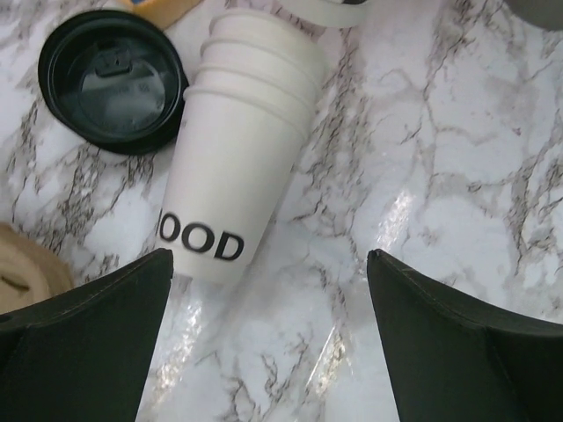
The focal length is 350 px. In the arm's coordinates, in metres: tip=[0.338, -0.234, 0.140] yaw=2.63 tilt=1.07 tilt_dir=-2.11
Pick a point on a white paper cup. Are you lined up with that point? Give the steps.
White paper cup: at (237, 145)
Going straight down, the gripper lands at: (266, 269)
Error right in the image: about -0.018 m
Error up in the image: about 0.069 m
Image right, in the arm's axes = (cos(yaw), sin(yaw)) = (cos(2.63), sin(2.63)) = (-0.872, 0.490)
Image up, in the arm's axes = (-sin(yaw), cos(yaw)) = (-0.490, -0.872)
Move = error right * image right + error up * image up = -0.018 * (-0.872, 0.490) + 0.069 * (-0.490, -0.872) = (-0.018, -0.069) m
New position = tip + move = (0.338, -0.234) + (-0.018, -0.069) = (0.320, -0.303) m
Length of the move = sqrt((-0.018)^2 + (-0.069)^2) = 0.071 m
Lined up (within 0.02 m)? 0.071 >= 0.02, so no
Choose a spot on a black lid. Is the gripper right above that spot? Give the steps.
Black lid: at (114, 83)
Going straight down, the gripper lands at: (266, 269)
Error right in the image: about -0.109 m
Error up in the image: about 0.129 m
Image right, in the arm's axes = (cos(yaw), sin(yaw)) = (cos(2.63), sin(2.63)) = (-0.872, 0.490)
Image up, in the arm's axes = (-sin(yaw), cos(yaw)) = (-0.490, -0.872)
Move = error right * image right + error up * image up = -0.109 * (-0.872, 0.490) + 0.129 * (-0.490, -0.872) = (0.032, -0.166) m
New position = tip + move = (0.338, -0.234) + (0.032, -0.166) = (0.370, -0.400) m
Length of the move = sqrt(0.032^2 + (-0.166)^2) = 0.169 m
Lined up (within 0.02 m)? 0.169 >= 0.02, so no
